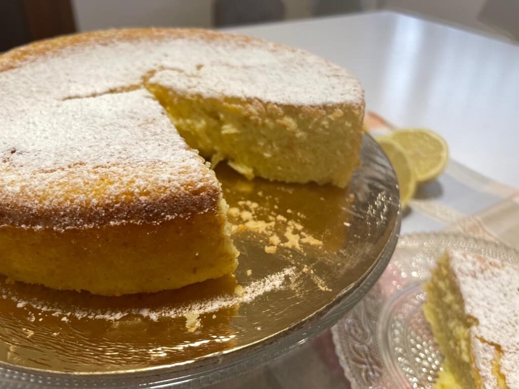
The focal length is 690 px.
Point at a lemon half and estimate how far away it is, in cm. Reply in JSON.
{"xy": [400, 168], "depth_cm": 53.4}
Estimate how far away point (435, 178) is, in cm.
54.8
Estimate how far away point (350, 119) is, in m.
0.449
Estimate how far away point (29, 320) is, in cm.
35.7
